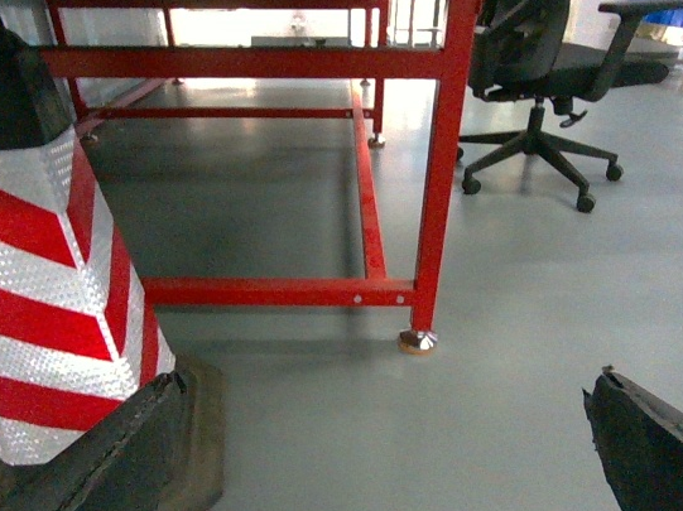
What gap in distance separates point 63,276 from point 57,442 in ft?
0.818

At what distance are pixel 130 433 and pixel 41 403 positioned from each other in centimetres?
68.8

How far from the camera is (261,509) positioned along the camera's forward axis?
2.400 ft

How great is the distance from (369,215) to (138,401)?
120.4 cm

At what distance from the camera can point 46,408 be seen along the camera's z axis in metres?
0.651

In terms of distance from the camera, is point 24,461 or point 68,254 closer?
point 68,254

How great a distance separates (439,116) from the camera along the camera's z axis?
802 mm

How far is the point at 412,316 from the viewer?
1.022m

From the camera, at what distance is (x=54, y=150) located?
0.568 m

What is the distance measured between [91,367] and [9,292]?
0.442 feet

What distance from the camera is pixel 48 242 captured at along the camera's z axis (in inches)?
22.66

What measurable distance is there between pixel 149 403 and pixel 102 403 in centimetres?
66.4

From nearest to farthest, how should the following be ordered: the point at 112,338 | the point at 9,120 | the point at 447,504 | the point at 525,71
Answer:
the point at 9,120 → the point at 112,338 → the point at 447,504 → the point at 525,71

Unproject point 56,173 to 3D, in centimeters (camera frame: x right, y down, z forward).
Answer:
(-32.0, -9.2, 56.5)

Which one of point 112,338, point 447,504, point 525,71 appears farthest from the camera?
point 525,71

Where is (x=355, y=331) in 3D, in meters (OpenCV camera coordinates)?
(0.029, 0.166, 1.105)

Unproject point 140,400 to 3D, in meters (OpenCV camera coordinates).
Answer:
(-0.036, 0.026, 0.090)

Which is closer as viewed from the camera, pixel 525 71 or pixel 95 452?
pixel 95 452

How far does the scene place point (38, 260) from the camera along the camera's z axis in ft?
1.902

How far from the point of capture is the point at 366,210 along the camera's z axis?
1.304 meters

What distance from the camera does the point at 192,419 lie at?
32.89 inches

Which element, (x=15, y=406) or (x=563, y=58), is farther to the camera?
(x=563, y=58)

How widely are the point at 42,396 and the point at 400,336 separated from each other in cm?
66.9
